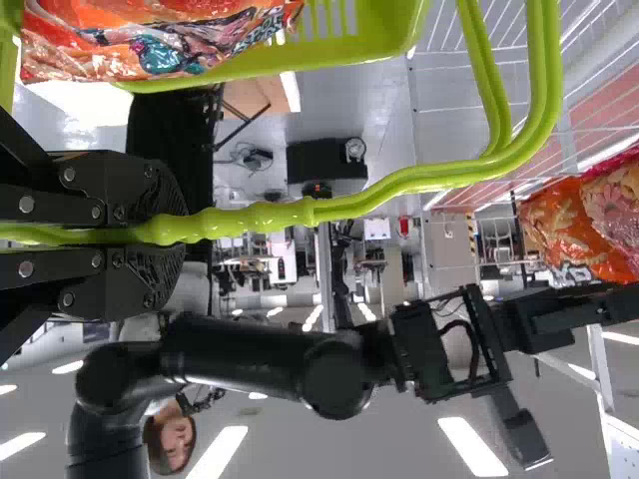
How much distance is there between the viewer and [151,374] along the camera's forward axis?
0.436 metres

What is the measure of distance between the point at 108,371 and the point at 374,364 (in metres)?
0.295

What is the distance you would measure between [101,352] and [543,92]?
1.594 ft

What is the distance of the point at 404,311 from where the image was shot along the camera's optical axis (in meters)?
0.396

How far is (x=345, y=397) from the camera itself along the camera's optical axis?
0.363 meters

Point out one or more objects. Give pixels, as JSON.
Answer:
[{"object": "green handle", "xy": [399, 190]}, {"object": "shiny orange-red packet", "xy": [151, 50]}]

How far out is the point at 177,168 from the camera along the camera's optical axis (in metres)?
1.452

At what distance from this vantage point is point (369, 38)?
34.6 cm

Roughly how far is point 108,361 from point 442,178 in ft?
1.400

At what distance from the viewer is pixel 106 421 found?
17.89 inches

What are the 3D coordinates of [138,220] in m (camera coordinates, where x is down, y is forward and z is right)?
(-0.006, 0.159, -0.074)

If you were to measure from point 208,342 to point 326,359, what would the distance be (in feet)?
0.431

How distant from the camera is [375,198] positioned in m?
0.182

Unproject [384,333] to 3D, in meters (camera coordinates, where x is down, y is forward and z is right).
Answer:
(0.100, 0.398, 0.067)

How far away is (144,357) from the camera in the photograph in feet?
1.443
